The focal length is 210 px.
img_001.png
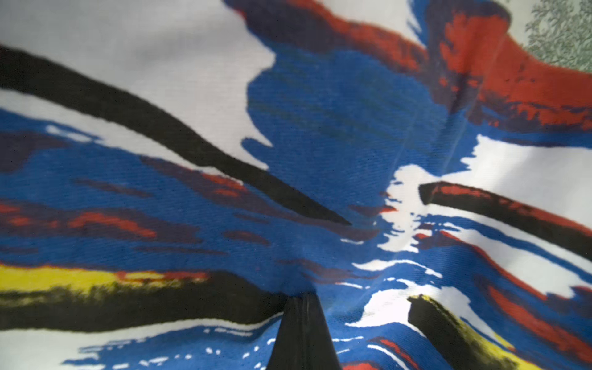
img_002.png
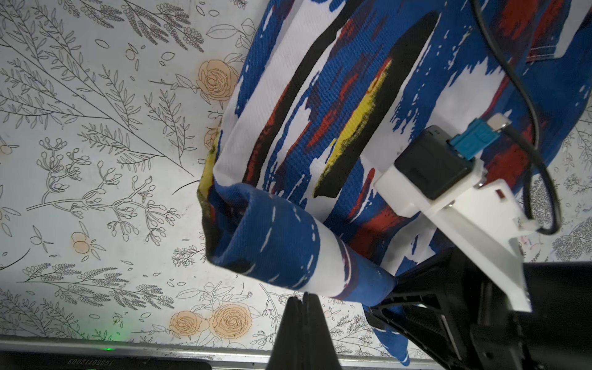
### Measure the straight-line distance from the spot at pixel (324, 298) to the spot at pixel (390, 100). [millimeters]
186mm

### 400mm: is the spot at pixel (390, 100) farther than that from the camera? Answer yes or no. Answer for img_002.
No

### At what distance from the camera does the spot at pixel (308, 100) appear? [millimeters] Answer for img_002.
156mm

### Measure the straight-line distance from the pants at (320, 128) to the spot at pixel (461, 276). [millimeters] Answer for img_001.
133mm

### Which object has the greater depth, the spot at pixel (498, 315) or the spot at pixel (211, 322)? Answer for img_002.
The spot at pixel (211, 322)

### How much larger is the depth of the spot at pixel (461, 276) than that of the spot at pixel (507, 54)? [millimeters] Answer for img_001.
44mm

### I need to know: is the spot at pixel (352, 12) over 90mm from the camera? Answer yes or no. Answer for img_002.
Yes

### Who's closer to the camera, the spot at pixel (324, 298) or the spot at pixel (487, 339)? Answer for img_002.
The spot at pixel (487, 339)

